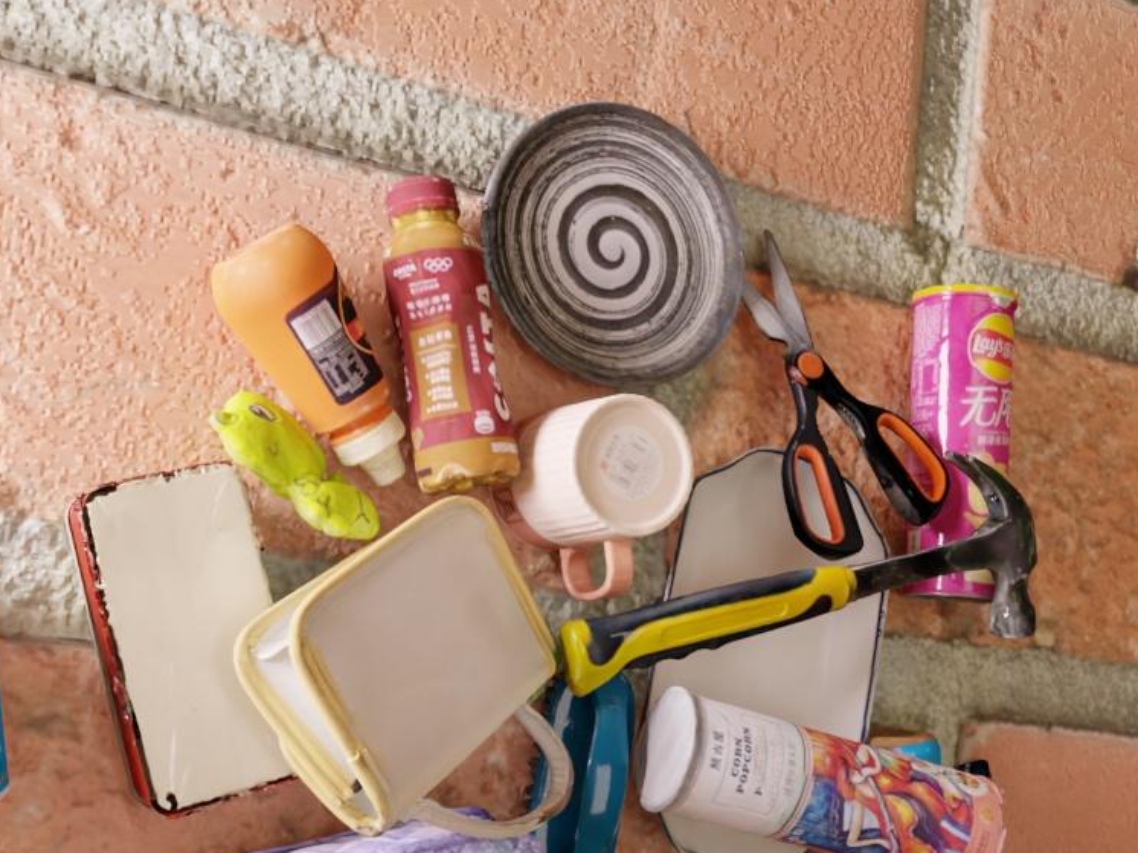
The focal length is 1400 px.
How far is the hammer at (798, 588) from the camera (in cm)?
83.3
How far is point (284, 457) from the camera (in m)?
0.728
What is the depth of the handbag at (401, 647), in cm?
72.4
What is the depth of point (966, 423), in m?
0.918
